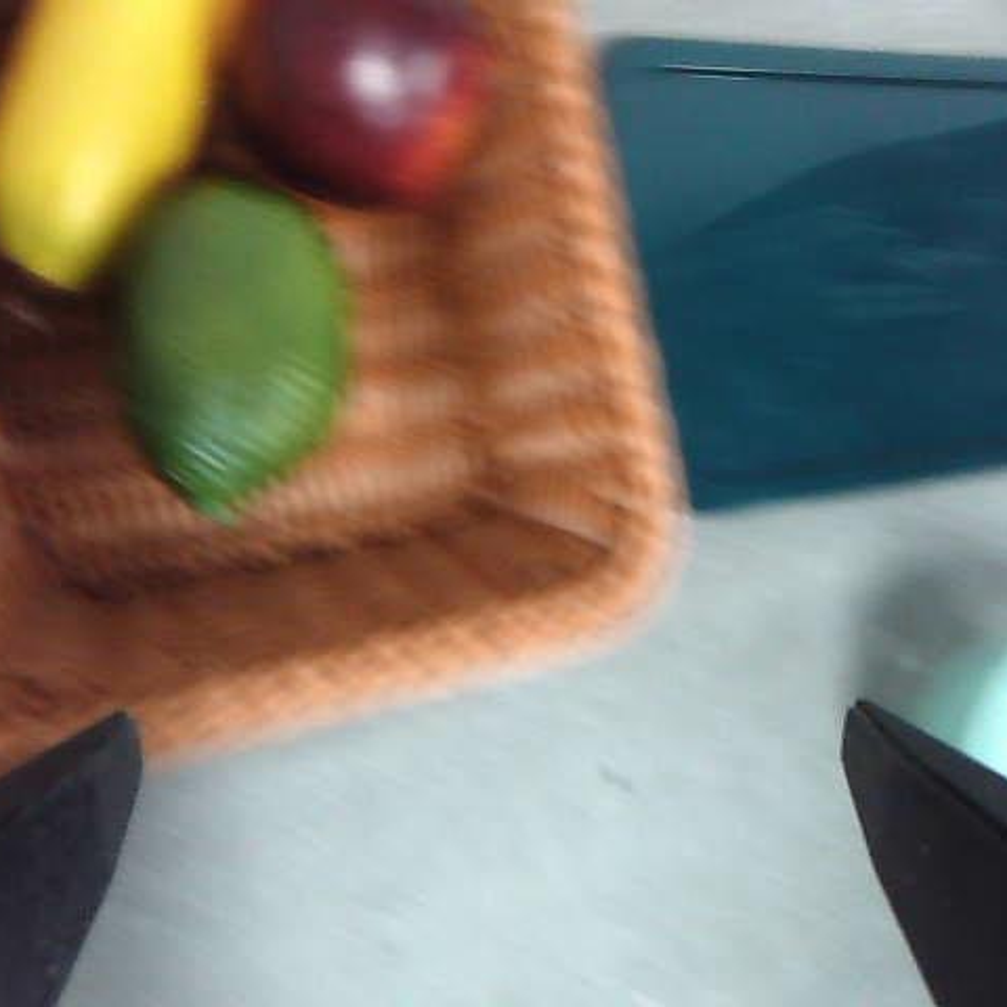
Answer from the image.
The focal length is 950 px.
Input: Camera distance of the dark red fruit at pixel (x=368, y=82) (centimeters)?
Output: 23.7
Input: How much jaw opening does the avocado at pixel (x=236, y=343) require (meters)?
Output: 0.055
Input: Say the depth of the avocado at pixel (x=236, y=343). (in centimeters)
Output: 23.0
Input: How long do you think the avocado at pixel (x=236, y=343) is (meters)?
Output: 0.082
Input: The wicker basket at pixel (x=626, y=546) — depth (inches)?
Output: 10.1
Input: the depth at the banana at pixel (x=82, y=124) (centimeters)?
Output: 23.4
